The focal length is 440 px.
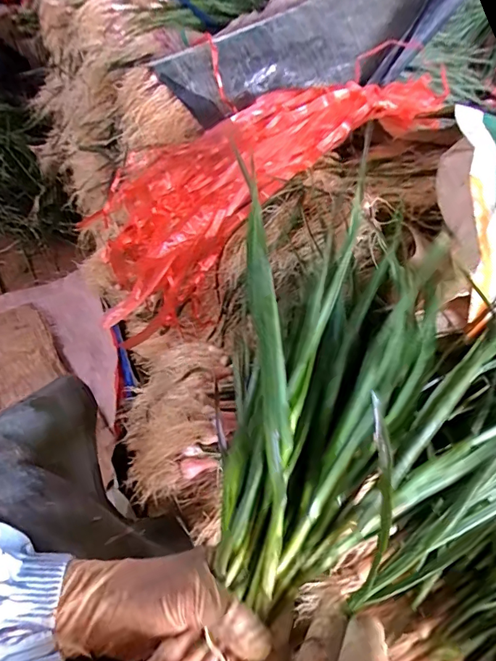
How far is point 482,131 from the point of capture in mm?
493

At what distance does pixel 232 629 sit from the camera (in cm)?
24.6

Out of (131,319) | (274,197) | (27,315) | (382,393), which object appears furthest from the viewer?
(27,315)

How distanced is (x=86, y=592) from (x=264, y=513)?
11.9cm

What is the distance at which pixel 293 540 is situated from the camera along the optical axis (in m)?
0.291

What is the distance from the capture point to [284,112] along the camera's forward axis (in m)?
0.563

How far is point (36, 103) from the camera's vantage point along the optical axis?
4.077ft

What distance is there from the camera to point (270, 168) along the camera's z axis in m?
0.539

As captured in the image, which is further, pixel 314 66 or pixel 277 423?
pixel 314 66

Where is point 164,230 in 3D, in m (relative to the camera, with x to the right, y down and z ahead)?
(-0.126, -0.152, 0.673)

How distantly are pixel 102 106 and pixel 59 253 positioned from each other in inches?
15.12

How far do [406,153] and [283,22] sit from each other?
0.252 m

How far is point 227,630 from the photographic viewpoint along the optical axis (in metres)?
0.246

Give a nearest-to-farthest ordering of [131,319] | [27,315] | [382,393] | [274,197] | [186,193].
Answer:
[382,393] → [274,197] → [186,193] → [131,319] → [27,315]

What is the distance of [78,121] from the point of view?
1186 mm

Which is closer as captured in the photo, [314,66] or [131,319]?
[314,66]

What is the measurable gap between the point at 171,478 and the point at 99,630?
17.1cm

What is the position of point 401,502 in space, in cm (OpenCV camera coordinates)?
(10.6, 11.9, 30.6)

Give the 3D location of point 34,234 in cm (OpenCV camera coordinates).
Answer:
(-58.1, -26.2, 121.3)

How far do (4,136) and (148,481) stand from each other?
1219mm

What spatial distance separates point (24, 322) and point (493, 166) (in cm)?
86.9

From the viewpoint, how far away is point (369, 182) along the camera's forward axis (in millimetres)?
579

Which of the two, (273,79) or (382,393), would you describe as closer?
(382,393)
